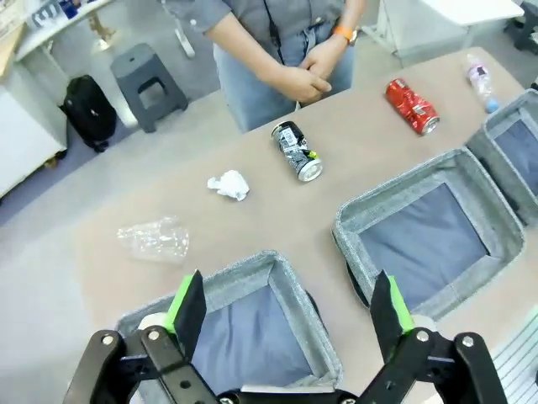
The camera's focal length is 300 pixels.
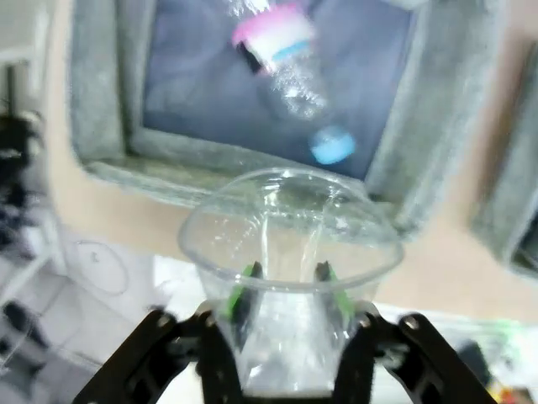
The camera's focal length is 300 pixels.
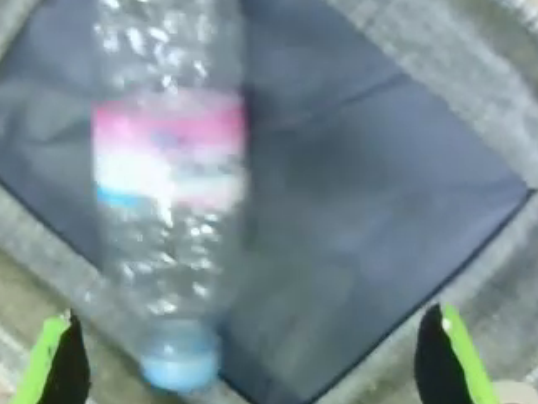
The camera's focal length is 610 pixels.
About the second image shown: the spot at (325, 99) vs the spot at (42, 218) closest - the spot at (325, 99)
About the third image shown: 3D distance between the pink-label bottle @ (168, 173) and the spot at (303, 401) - 13.5 cm
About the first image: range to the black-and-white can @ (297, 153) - 53.3 cm
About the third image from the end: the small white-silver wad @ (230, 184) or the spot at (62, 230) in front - the small white-silver wad @ (230, 184)
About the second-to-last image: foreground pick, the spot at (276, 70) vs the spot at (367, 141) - the spot at (276, 70)
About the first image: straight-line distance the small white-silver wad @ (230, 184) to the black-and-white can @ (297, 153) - 13.1 cm
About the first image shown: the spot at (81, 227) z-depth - 56.2 cm
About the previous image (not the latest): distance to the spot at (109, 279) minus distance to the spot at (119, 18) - 142.9 cm
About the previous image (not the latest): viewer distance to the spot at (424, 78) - 20.8 cm
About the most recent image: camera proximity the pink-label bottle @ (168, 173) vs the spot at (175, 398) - the pink-label bottle @ (168, 173)
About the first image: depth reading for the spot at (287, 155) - 53.3 cm
